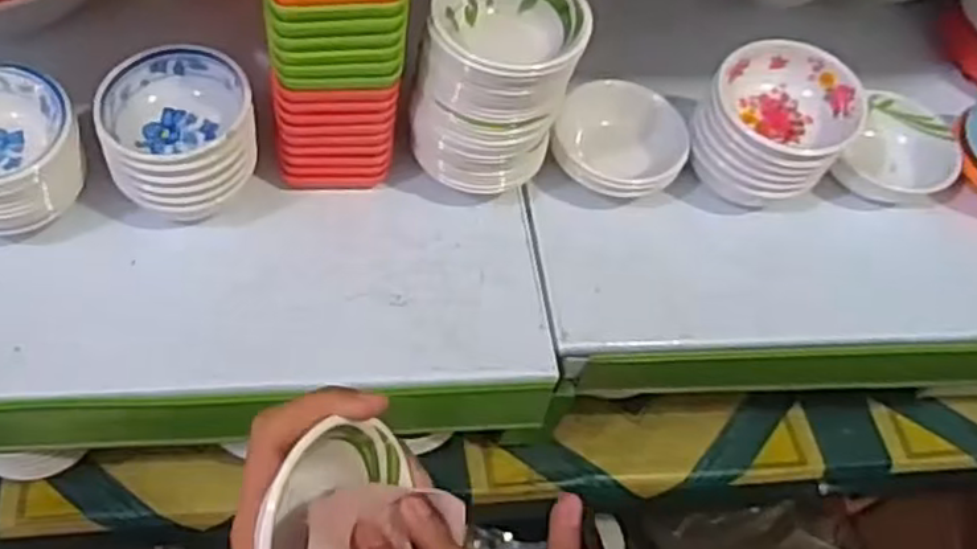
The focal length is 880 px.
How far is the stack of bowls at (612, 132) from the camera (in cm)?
58.5
